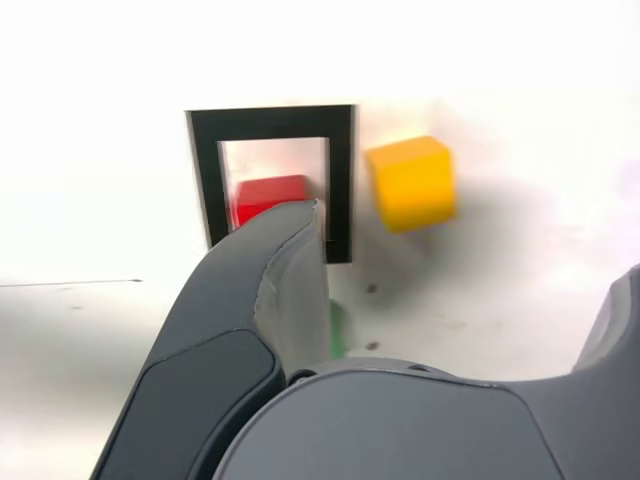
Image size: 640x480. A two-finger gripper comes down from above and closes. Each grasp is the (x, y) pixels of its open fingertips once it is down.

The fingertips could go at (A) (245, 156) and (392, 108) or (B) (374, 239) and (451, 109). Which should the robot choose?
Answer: B

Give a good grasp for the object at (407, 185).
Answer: [[354, 190], [454, 165]]

